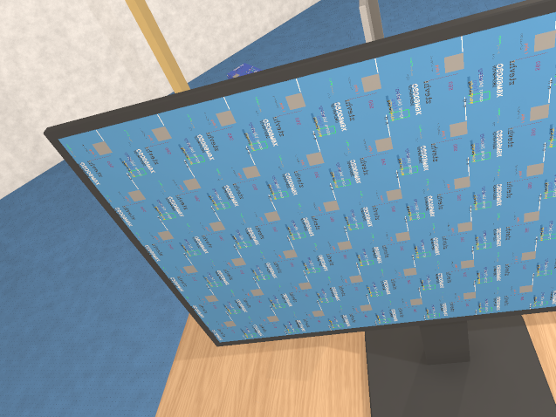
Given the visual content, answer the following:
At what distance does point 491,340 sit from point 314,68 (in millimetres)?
486

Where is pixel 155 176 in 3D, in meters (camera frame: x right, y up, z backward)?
(-0.106, 0.028, -0.384)

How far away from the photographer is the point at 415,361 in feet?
2.023

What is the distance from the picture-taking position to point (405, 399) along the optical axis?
0.588m

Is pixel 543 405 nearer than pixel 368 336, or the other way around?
pixel 543 405

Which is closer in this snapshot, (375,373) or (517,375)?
(517,375)

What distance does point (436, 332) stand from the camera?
549 mm

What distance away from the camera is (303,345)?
70.1 centimetres

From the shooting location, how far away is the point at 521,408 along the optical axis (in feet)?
1.763

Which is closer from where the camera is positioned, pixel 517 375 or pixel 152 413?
pixel 517 375

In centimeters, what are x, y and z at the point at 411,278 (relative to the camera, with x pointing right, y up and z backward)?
(13.8, -7.2, -46.0)

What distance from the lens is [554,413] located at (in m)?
0.523

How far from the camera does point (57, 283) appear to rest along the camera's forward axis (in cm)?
230.3

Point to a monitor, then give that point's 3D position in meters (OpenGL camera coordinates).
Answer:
[398, 201], at (0.105, 0.007, -0.384)

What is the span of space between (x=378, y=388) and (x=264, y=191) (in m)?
0.371

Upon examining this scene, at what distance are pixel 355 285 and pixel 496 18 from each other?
0.293 m

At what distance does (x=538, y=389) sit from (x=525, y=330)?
79 mm

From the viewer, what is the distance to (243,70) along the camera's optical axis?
1045 mm
